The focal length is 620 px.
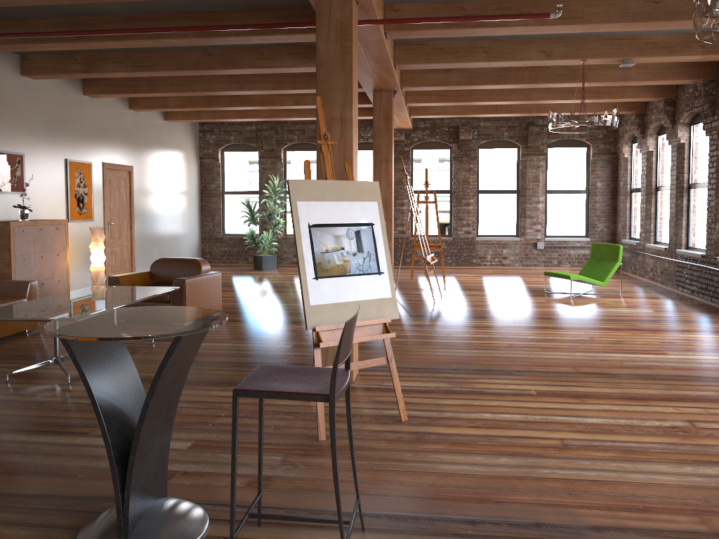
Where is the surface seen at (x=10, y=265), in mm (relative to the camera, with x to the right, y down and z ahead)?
(-4206, 300, 7489)

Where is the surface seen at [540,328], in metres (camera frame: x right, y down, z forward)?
(2.05, 1.00, 7.05)

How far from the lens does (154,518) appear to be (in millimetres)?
2598

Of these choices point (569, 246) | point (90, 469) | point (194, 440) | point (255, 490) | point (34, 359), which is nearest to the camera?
point (255, 490)

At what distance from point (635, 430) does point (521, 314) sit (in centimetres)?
418

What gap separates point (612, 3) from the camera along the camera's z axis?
5.90m

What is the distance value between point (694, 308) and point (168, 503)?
25.7 feet

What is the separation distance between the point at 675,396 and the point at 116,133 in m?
9.44

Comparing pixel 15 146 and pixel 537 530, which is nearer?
pixel 537 530

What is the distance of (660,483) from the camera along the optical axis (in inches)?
123

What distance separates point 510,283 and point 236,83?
5.80 metres

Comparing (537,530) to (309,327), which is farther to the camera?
(309,327)

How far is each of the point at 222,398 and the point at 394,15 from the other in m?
3.99

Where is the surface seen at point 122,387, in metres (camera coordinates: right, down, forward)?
(-1.02, 0.63, 2.67)

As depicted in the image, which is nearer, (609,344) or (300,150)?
(609,344)

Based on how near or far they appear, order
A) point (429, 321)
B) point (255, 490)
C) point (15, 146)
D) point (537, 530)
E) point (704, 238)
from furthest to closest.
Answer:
point (704, 238) > point (15, 146) > point (429, 321) > point (255, 490) > point (537, 530)

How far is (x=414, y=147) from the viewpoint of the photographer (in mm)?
14039

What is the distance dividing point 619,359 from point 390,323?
2.63m

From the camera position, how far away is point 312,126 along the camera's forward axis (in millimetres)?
14116

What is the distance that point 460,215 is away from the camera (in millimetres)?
13855

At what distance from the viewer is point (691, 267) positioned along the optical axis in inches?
372

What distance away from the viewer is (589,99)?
10169 mm

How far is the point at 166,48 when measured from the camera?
25.8ft
